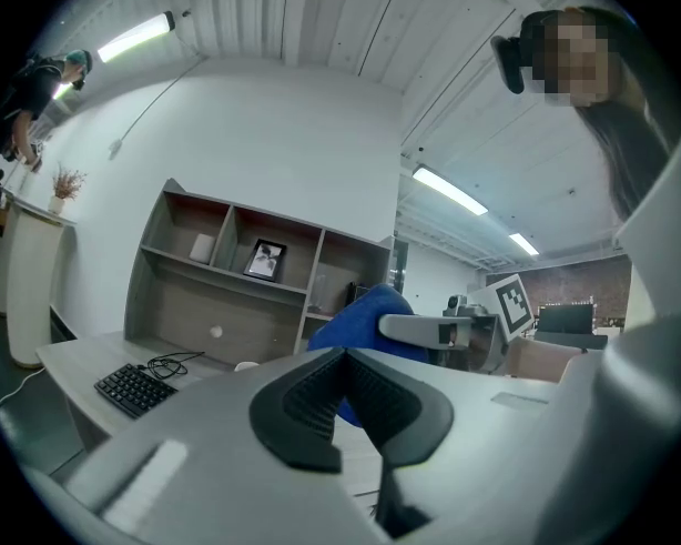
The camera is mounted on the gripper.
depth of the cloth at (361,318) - 176 mm
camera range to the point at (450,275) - 4082 mm
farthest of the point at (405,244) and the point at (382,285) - the point at (405,244)
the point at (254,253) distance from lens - 567 mm
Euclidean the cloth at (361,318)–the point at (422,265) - 4184 mm
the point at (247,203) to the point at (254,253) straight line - 240 mm
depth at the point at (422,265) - 3854 mm
